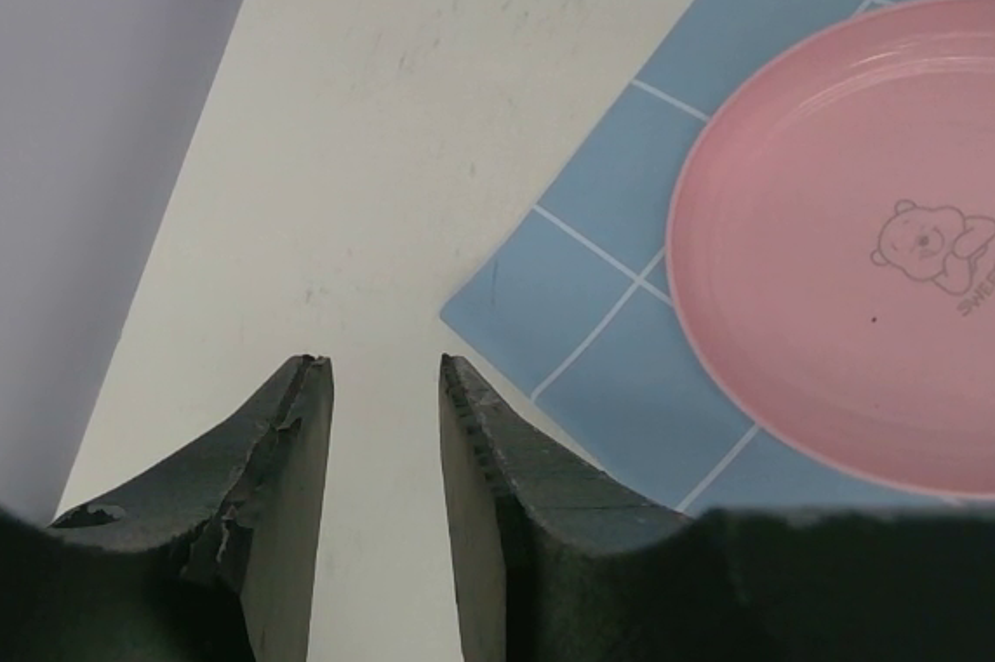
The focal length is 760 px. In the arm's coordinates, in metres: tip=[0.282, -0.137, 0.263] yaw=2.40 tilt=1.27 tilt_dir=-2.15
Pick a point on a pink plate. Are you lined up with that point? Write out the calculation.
Pink plate: at (893, 228)
Going straight down, the gripper lands at: (626, 477)
Gap right in the picture ≈ 0.123 m
Gap up in the picture ≈ 0.095 m
Picture right, in the arm's axes = (cos(yaw), sin(yaw)) = (cos(2.40), sin(2.40)) = (-0.737, 0.675)
Picture up, in the arm's axes = (-sin(yaw), cos(yaw)) = (-0.675, -0.737)
Move = gap right × picture right + gap up × picture up = 0.123 × (-0.737, 0.675) + 0.095 × (-0.675, -0.737) = (-0.155, 0.013) m
Target = tip + move = (0.282, -0.137) + (-0.155, 0.013) = (0.127, -0.124) m
Distance to move = √((-0.155)² + 0.013²) = 0.156 m
Lined up (within 0.02 m)? 0.156 ≥ 0.02, so no
